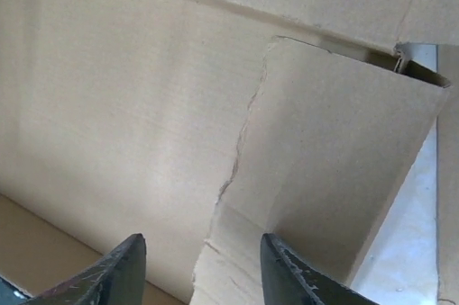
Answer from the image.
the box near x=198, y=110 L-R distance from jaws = 0.4 cm left
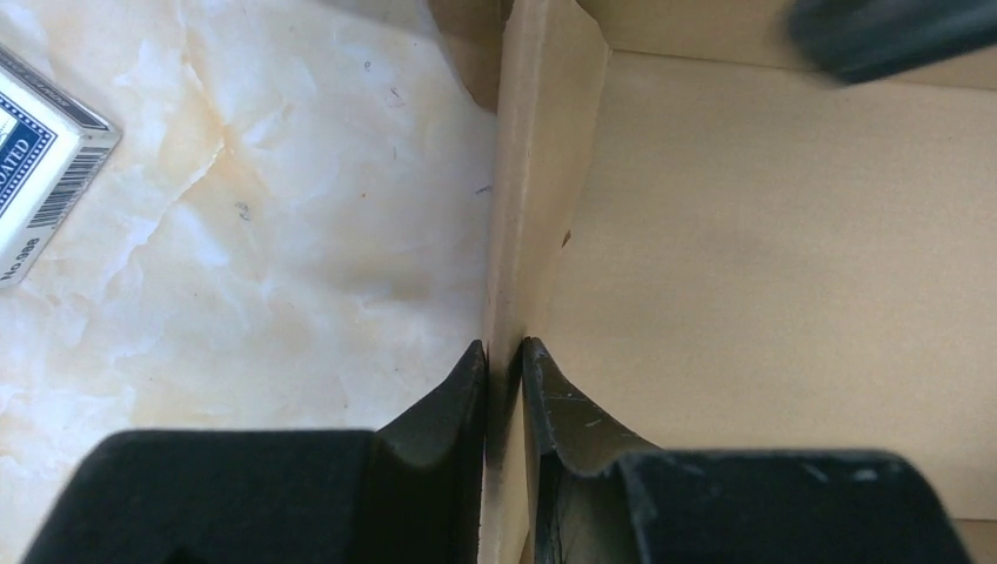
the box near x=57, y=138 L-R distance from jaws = 13.4 cm left
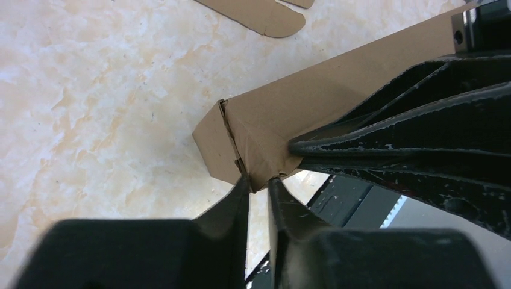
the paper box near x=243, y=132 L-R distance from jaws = 0.9 cm left
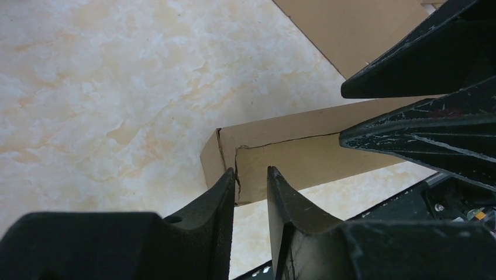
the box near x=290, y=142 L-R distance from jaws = 2.5 cm right
